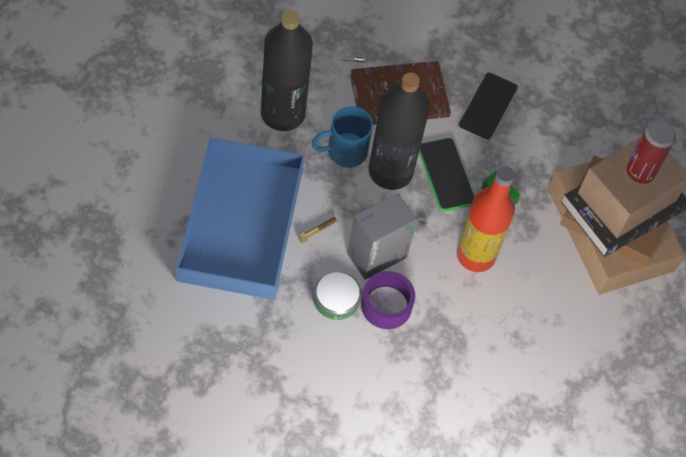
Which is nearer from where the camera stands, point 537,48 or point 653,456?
point 653,456

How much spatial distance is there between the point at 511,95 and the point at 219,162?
601 millimetres

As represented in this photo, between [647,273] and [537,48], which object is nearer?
[647,273]

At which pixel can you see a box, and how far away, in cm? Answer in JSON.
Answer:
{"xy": [381, 235], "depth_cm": 250.4}

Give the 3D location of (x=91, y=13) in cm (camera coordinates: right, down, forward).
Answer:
(-50.5, -43.0, 286.0)

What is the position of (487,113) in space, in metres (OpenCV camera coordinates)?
(0.285, -0.228, 2.815)

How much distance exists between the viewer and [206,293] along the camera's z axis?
259.2 centimetres

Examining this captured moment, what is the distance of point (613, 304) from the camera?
2.649 m

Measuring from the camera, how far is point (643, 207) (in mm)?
2501

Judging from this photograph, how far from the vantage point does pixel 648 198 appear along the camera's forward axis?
250.4 cm

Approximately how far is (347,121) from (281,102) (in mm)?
138

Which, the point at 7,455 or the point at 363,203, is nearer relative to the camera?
the point at 7,455

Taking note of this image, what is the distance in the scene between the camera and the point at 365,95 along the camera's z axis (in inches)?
110.26

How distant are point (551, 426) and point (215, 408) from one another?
0.593 m

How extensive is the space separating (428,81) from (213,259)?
1.883 feet

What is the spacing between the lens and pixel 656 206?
100.38 inches

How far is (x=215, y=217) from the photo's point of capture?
2.664 m

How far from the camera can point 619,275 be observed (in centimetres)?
259.9
